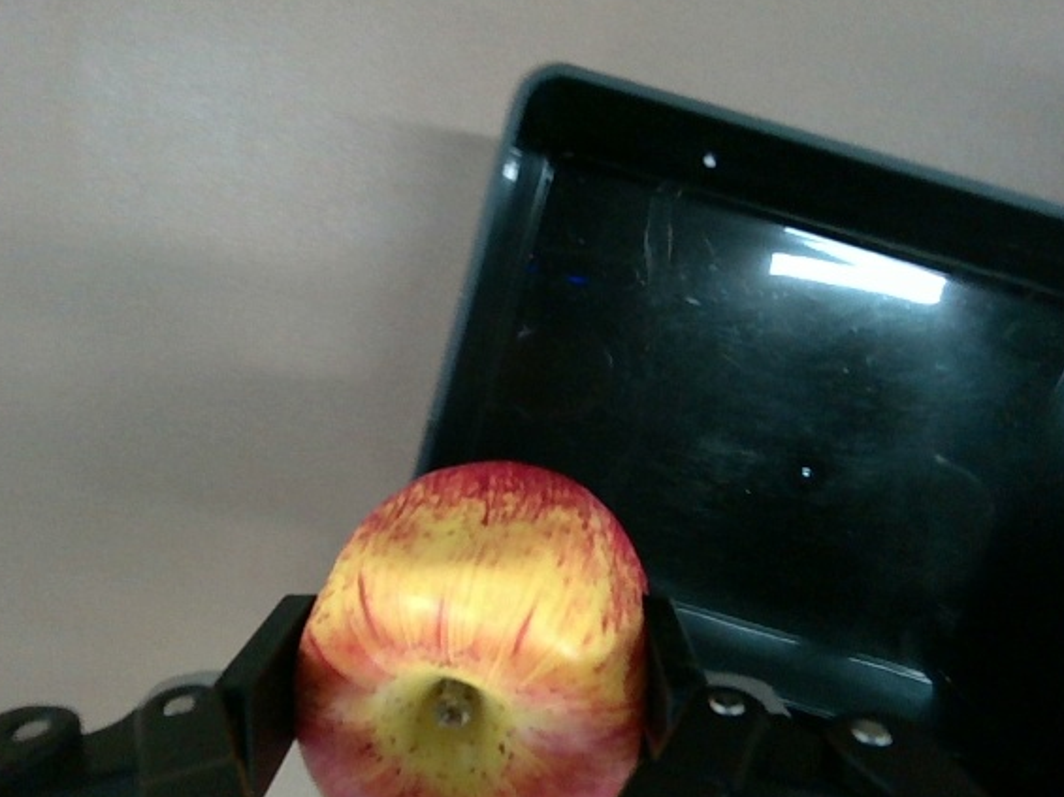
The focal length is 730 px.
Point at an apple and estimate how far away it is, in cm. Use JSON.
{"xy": [471, 639], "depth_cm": 11.8}
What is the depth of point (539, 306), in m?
0.327
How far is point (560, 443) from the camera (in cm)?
33.6
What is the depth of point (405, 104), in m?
0.320
